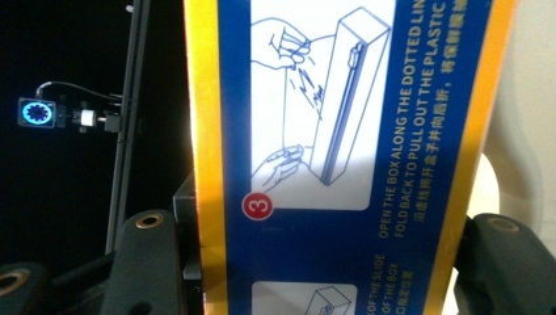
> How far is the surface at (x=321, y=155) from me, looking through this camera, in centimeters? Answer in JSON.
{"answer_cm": 6.4}
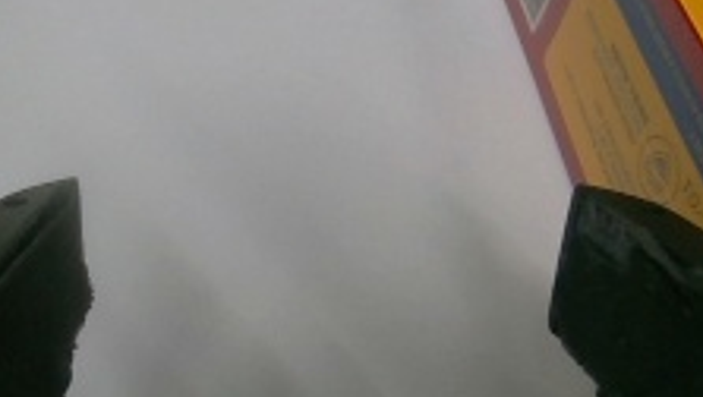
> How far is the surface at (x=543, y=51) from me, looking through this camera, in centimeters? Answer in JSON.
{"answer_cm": 18.4}
